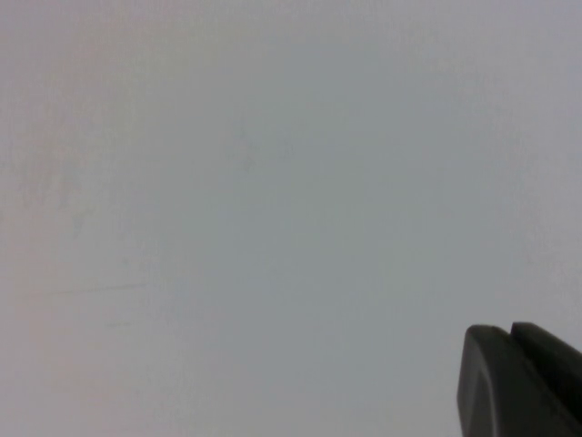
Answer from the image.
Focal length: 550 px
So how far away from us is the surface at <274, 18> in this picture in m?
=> 0.618 m
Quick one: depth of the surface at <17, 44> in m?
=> 0.612 m
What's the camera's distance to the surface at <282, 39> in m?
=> 0.618 m
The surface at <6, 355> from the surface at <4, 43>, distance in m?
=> 0.344 m
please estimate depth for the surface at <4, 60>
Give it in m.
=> 0.611 m
